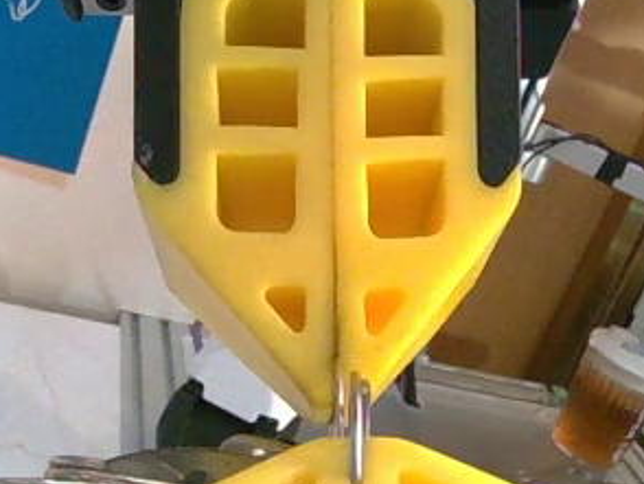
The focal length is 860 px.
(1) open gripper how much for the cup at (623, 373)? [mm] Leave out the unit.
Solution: 76
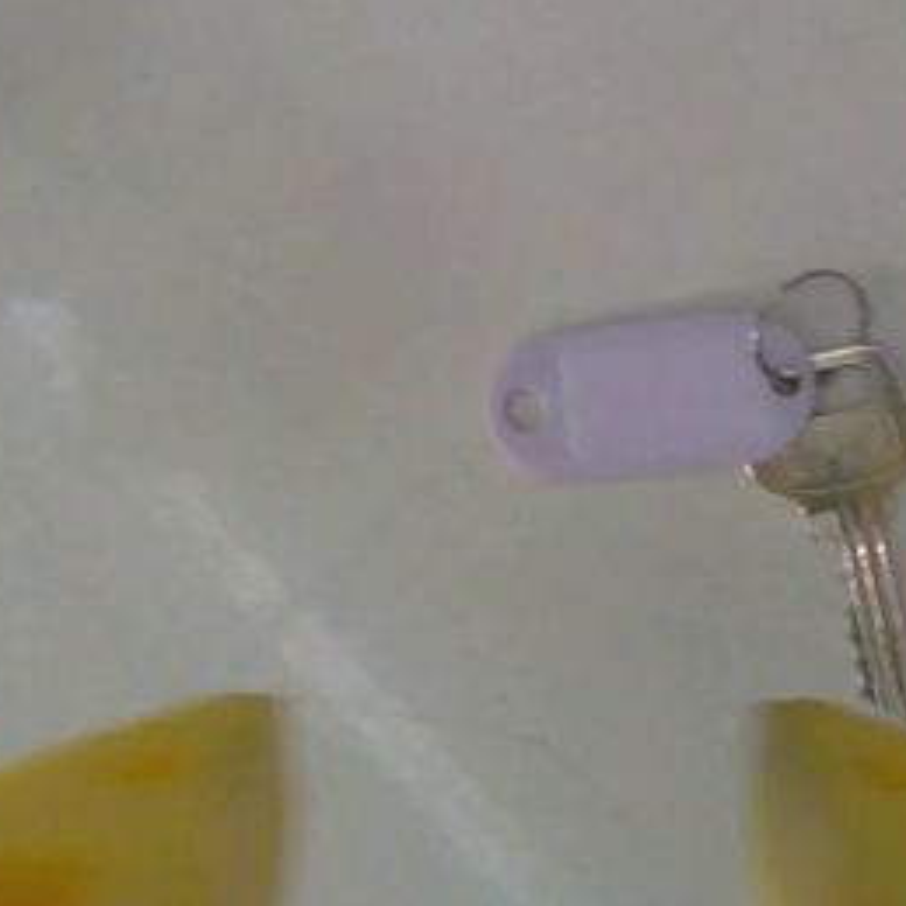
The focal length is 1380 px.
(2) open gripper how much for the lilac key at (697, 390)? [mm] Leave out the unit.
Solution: 23
